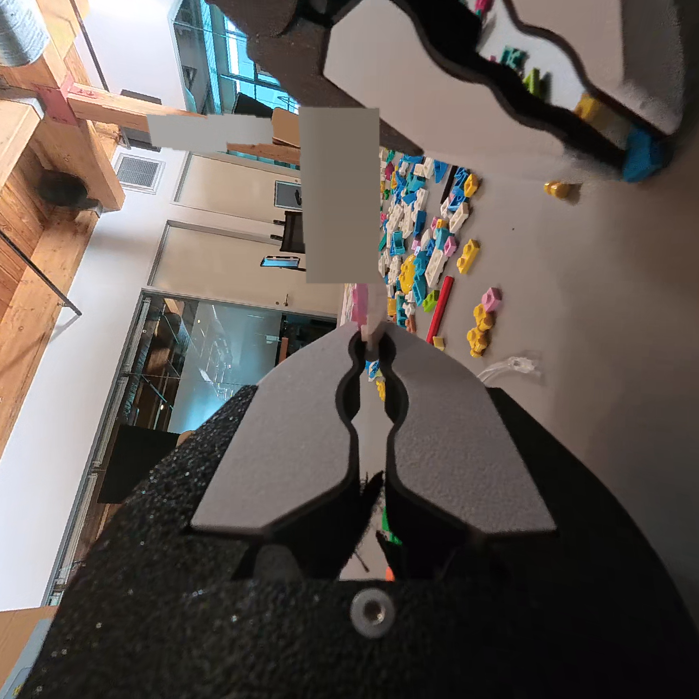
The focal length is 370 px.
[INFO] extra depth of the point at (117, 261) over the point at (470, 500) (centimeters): 418.9
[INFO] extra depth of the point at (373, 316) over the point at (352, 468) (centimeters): 3.9
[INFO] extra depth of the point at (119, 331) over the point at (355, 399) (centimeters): 388.1
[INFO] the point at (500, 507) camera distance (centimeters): 6.6
